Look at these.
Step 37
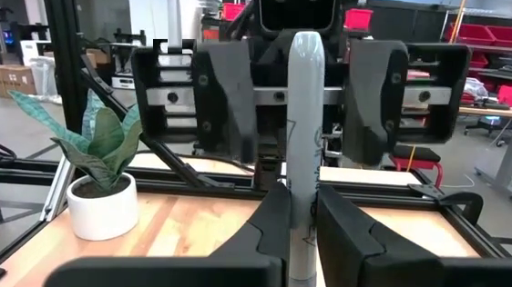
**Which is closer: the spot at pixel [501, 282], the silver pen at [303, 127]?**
the spot at pixel [501, 282]

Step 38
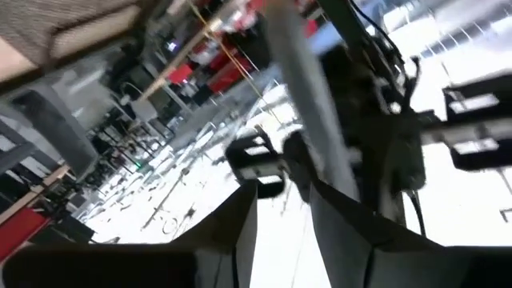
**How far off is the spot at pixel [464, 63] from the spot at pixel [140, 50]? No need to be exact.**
about 4.05 m

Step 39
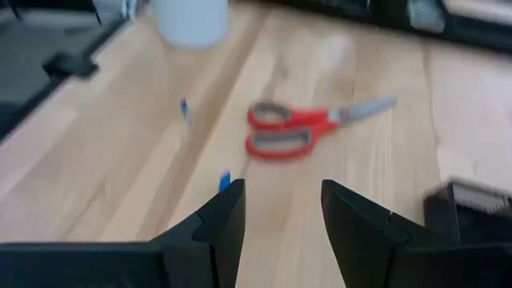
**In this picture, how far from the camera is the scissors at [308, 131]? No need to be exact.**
about 0.26 m

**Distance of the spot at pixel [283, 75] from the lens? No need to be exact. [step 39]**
about 0.32 m

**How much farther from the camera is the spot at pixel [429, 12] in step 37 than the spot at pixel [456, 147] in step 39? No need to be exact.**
3.79 m

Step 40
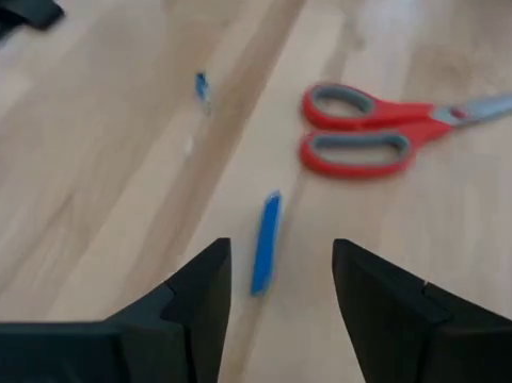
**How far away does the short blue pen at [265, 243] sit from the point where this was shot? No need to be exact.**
about 0.17 m

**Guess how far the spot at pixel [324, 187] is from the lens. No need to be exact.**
about 0.20 m

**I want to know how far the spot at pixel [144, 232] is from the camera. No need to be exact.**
about 0.18 m

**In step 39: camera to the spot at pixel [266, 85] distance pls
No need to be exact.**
about 0.31 m

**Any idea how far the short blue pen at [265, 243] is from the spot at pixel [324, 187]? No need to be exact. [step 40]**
about 0.05 m

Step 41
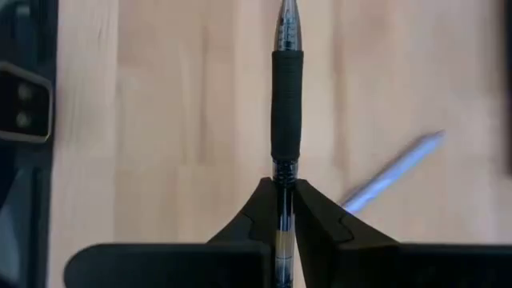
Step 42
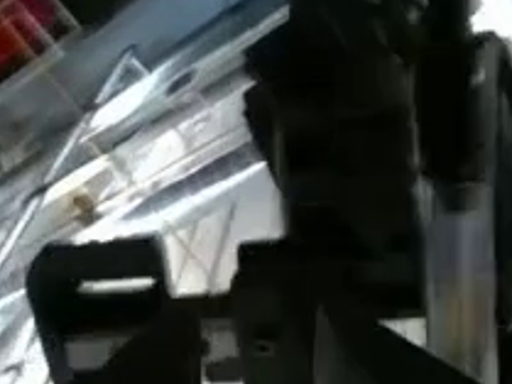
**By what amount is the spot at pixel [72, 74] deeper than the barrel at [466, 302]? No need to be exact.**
about 5.24 m

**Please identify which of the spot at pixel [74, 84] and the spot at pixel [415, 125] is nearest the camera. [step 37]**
the spot at pixel [415, 125]

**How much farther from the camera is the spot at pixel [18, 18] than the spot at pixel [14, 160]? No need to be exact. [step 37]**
about 3.92 m

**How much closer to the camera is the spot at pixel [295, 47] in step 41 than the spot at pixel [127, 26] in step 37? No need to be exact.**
4.92 m

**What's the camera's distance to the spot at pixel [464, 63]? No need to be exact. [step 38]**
about 3.28 m

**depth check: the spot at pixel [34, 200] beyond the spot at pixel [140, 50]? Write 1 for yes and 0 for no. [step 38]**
1

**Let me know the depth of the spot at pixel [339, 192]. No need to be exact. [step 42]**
about 0.22 m

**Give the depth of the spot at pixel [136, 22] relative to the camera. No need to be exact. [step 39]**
about 0.36 m

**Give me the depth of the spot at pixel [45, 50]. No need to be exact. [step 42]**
about 4.97 m

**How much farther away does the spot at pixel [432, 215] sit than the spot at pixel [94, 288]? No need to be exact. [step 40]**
about 0.04 m

